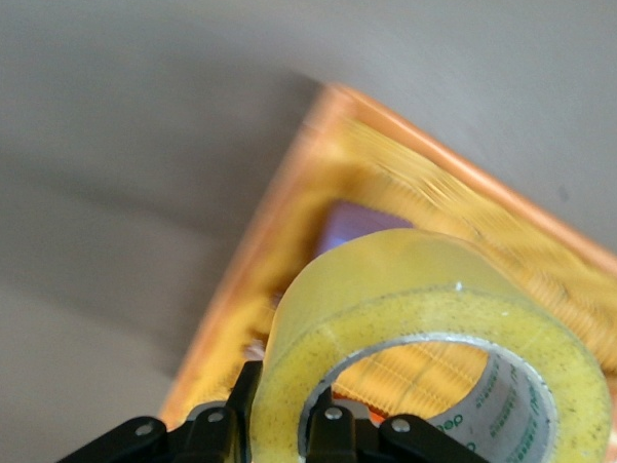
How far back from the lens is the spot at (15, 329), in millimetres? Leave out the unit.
348
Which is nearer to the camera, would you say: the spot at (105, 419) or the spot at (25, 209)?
spot at (25, 209)
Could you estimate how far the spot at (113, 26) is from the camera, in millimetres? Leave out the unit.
266
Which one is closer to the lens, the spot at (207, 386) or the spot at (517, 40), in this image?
spot at (517, 40)
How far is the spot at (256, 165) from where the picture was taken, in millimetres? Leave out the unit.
290
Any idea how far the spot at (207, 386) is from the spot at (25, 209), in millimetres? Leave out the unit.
199
